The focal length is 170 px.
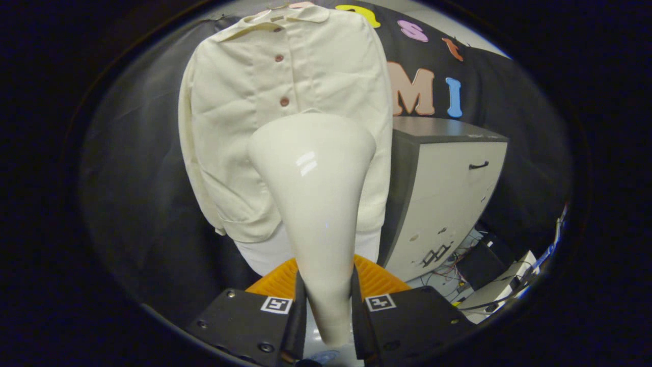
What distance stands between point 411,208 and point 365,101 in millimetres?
269

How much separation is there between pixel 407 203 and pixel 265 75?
0.386m

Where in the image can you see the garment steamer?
[316,203]

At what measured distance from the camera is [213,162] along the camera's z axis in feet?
0.780

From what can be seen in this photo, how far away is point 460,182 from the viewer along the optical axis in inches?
13.09

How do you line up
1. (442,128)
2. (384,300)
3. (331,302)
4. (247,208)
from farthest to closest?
1. (442,128)
2. (247,208)
3. (331,302)
4. (384,300)

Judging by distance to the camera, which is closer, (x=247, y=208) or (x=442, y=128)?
(x=247, y=208)

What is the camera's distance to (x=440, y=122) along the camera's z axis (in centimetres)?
42.1

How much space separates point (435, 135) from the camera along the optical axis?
246 mm

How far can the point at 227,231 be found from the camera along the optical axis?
30.6 centimetres

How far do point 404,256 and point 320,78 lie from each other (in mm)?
613

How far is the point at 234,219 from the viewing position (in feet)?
0.947

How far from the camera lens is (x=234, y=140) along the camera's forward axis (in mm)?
230

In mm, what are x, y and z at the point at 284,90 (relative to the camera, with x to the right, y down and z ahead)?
(-69, -174, 206)

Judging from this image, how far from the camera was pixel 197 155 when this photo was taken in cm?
23.0

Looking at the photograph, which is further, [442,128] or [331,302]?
[442,128]

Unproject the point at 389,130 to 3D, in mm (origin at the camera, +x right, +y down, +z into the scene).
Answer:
(104, -120, 261)

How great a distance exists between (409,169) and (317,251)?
26.0 cm
